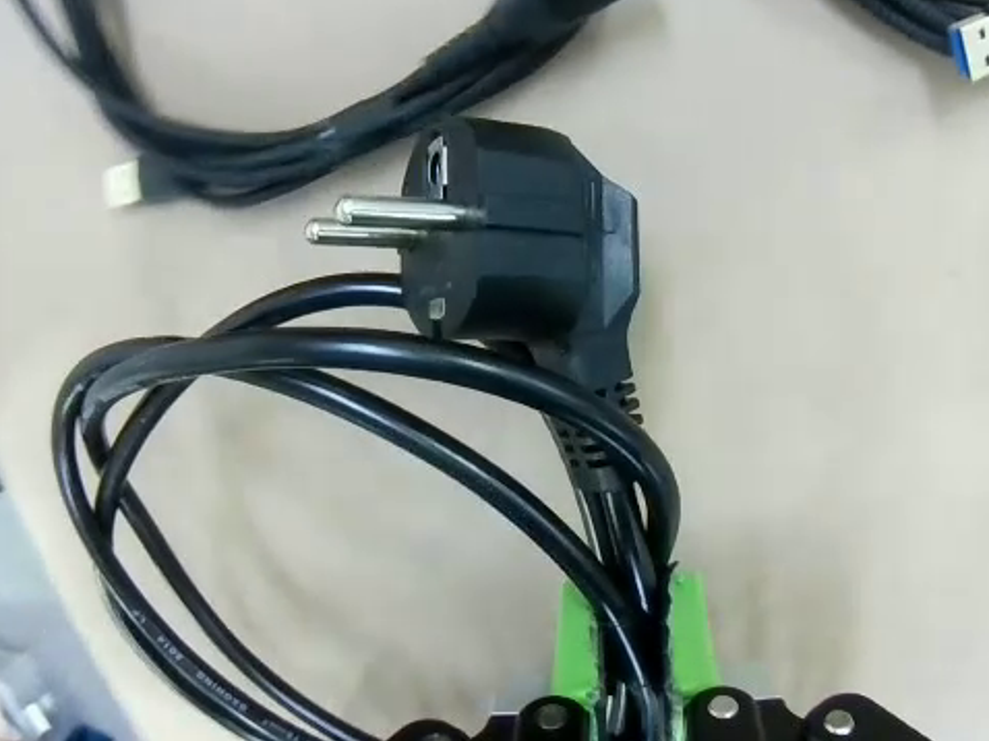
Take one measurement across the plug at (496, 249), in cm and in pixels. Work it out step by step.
True span ~ 3.6 cm
Edges: (462, 341), (541, 130)
Span in pixels = sqrt((541 - 462)**2 + (341 - 130)**2) = 225 px
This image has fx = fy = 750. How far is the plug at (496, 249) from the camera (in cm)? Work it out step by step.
Distance from the camera = focal length * true span / span in pixels = 750 * 3.6 / 225 = 12.0 cm
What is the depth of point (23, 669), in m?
1.904
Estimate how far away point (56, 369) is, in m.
0.247
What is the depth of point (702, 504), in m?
0.200
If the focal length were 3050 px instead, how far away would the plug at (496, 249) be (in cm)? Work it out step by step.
Distance from the camera = focal length * true span / span in pixels = 3050 * 3.6 / 225 = 48.8 cm
